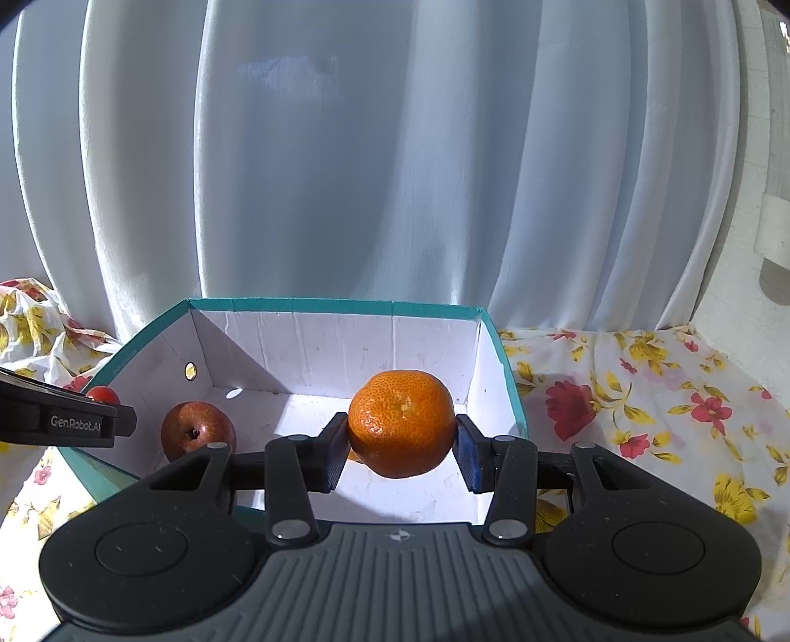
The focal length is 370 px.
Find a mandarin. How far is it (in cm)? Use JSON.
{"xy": [401, 422], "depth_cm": 12.0}
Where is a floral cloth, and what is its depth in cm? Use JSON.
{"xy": [642, 395], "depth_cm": 35.5}
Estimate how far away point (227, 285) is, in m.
0.379
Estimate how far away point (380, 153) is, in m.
0.343
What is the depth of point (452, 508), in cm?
25.2
